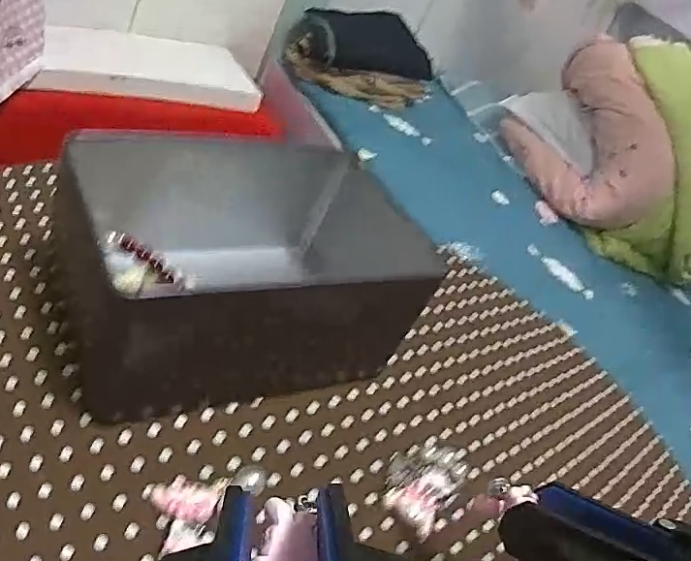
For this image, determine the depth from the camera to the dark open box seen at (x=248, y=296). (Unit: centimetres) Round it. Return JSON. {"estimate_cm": 20}
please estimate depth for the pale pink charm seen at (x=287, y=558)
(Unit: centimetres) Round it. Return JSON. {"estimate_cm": 12}
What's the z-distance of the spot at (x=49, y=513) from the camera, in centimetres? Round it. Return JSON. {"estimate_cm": 17}
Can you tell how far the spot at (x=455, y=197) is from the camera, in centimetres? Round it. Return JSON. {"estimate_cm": 126}
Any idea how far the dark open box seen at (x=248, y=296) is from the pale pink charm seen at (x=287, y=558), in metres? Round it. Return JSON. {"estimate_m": 0.10}
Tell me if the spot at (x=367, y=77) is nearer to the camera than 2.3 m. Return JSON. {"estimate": true}
